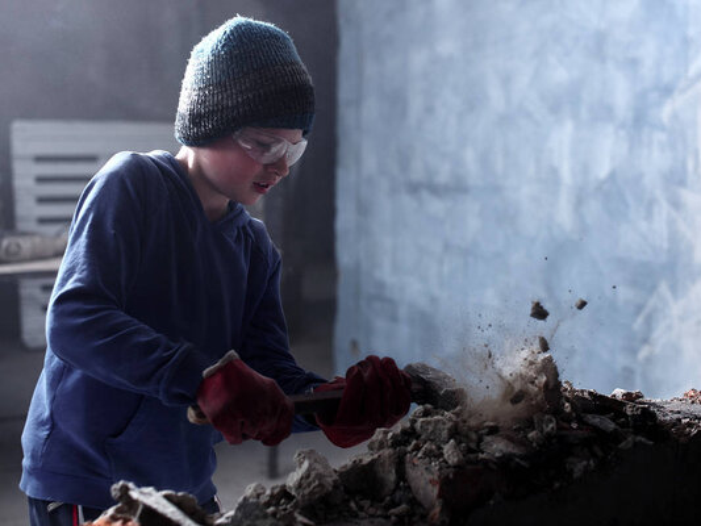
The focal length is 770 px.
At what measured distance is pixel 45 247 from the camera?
14.5 feet

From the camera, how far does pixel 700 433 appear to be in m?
1.63

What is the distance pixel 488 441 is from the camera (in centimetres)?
148

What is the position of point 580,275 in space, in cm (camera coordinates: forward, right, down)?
(312, 94, 5)

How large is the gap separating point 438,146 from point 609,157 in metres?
1.43

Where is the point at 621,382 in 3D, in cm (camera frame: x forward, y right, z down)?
(296, 105, 46)

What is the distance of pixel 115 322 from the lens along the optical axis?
138 cm

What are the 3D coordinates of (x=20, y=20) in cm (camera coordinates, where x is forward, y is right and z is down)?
(654, -282, -207)

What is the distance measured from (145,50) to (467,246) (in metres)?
4.19

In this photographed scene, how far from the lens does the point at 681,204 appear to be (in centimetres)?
265

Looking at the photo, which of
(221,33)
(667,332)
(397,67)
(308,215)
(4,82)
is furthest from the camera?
(308,215)

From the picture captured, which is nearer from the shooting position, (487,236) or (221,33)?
(221,33)

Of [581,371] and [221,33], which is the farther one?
[581,371]

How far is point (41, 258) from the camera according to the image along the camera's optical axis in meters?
4.40

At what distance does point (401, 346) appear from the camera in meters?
4.76

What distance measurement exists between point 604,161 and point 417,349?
1.94 metres

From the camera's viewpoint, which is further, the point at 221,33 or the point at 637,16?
the point at 637,16

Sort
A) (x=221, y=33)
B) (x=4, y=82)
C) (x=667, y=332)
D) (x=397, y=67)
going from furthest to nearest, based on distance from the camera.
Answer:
1. (x=4, y=82)
2. (x=397, y=67)
3. (x=667, y=332)
4. (x=221, y=33)

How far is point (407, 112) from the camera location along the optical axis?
15.1 feet

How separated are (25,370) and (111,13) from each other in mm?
3154

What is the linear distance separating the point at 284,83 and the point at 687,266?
67.4 inches

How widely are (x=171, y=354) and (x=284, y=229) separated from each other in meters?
5.49

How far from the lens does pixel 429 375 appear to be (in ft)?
5.61
